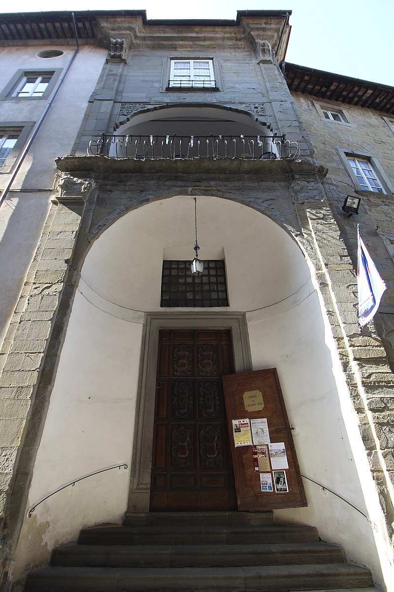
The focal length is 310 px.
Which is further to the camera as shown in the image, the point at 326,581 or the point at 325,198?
the point at 325,198

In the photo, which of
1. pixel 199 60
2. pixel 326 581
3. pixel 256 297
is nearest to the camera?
pixel 326 581

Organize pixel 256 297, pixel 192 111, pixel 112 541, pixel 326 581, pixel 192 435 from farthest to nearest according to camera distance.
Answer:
pixel 192 111 > pixel 256 297 > pixel 192 435 > pixel 112 541 > pixel 326 581

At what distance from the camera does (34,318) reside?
417 cm

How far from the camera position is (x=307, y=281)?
5250 mm

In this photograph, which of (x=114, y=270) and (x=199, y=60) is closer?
(x=114, y=270)

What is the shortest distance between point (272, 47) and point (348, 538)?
41.9ft

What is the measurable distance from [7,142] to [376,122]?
10818mm

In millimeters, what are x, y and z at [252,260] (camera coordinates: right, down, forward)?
(1172, -738, 6598)

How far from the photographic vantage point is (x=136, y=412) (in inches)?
208

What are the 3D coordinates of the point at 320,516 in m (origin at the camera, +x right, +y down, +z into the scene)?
(1.67, 2.98, 4.25)

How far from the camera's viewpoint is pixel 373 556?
3344 mm

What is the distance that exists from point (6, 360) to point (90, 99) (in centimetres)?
730

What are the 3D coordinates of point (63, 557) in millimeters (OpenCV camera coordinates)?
(-1527, 2990, 3594)

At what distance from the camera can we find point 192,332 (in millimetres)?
6371

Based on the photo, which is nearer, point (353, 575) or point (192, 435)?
point (353, 575)

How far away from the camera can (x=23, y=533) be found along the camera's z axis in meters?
3.22

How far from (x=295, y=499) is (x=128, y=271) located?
483 cm

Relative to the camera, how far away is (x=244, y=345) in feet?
19.6

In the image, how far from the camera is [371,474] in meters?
3.33

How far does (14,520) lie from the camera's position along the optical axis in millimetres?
3072

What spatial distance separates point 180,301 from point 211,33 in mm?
9595

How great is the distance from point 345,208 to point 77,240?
199 inches
